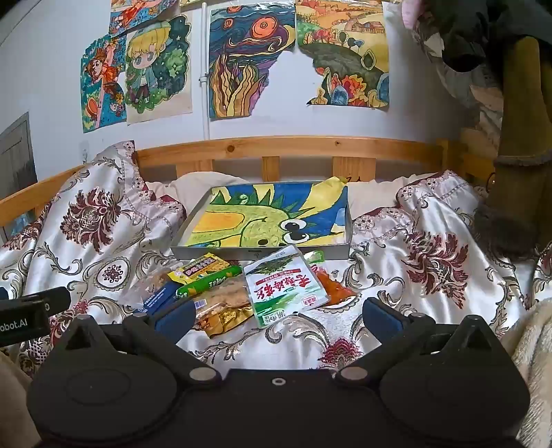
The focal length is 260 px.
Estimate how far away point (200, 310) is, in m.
0.337
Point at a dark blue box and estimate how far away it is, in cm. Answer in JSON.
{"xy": [157, 299], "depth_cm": 35.7}
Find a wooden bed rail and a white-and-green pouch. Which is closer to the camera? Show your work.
Wooden bed rail: pixel (293, 143), depth ≈ 64.6 cm
White-and-green pouch: pixel (286, 286), depth ≈ 35.1 cm
Comparison: 35.1 < 64.6
Answer: white-and-green pouch
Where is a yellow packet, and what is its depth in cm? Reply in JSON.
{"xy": [200, 266], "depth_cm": 42.7}
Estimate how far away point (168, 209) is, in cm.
57.7
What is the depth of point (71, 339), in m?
0.060
